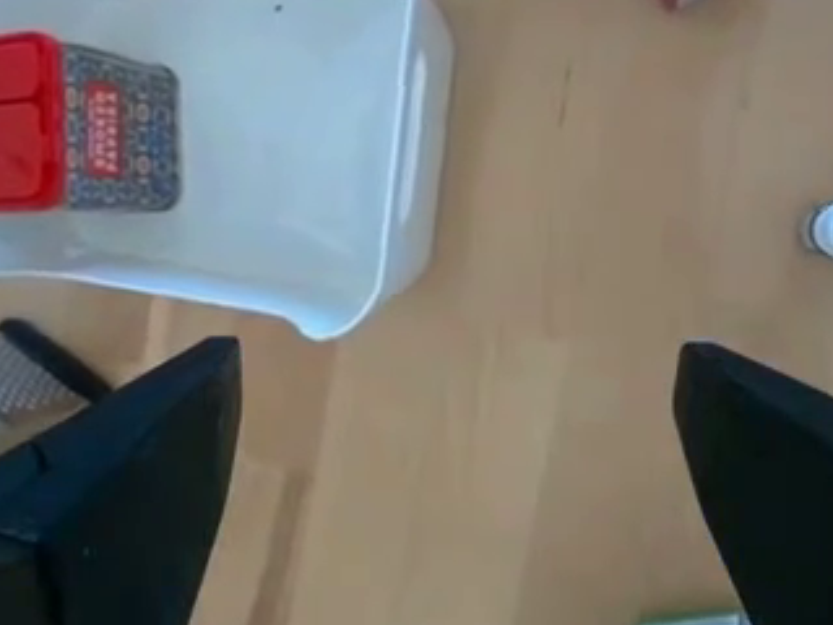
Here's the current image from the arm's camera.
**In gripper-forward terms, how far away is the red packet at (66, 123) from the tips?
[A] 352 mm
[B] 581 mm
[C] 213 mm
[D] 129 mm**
C

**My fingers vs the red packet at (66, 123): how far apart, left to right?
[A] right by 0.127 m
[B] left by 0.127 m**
B

